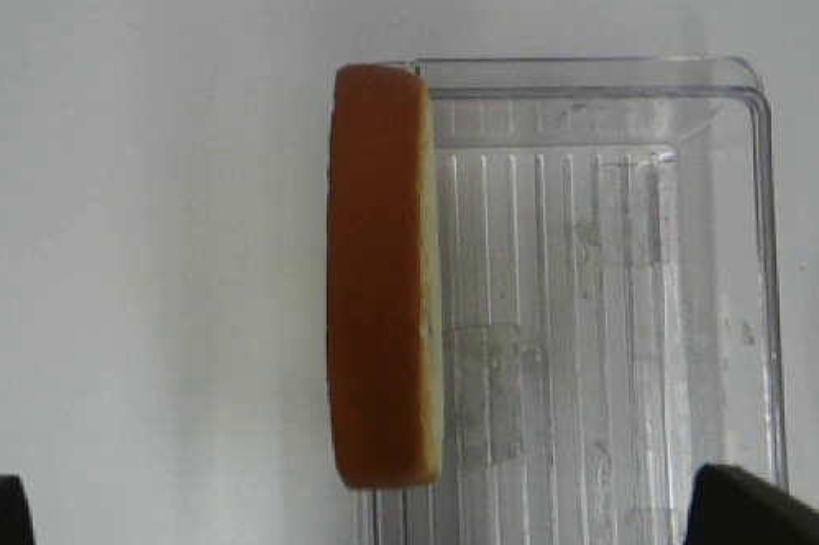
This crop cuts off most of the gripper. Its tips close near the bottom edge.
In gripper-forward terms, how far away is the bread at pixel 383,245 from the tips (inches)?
2.2
